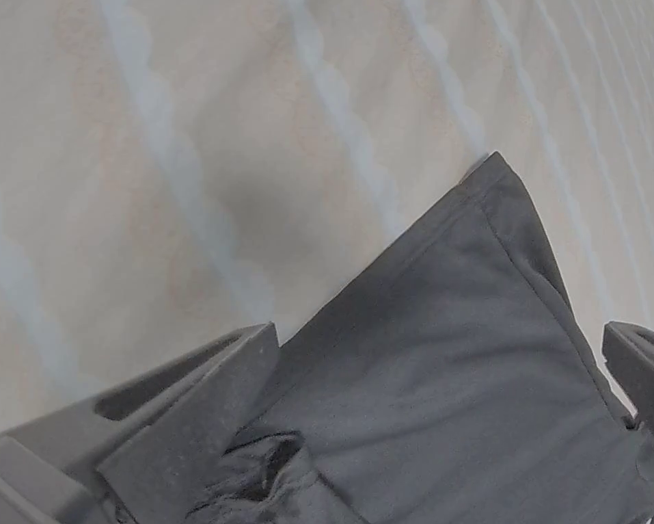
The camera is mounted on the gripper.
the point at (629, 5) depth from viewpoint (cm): 30.2
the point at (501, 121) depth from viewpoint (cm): 20.3
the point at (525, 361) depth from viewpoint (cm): 21.9
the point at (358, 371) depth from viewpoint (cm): 17.6
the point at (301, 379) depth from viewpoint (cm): 16.7
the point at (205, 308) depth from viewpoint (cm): 15.1
